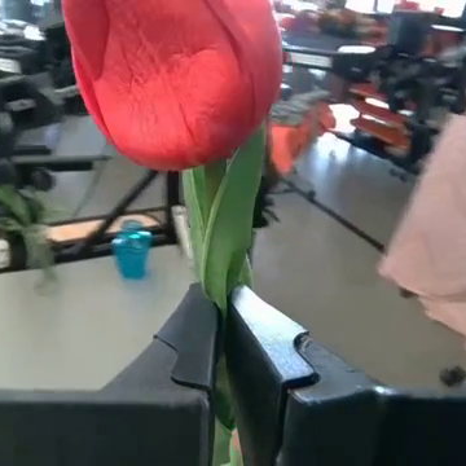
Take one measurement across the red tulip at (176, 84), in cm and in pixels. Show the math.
Actual size ≈ 3.9 cm
Opposite edges: (79, 84), (278, 84)
Size in the image = 278 − 79 = 199 px
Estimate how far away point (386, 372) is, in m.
1.78
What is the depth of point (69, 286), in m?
0.89
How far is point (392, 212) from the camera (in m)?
3.05
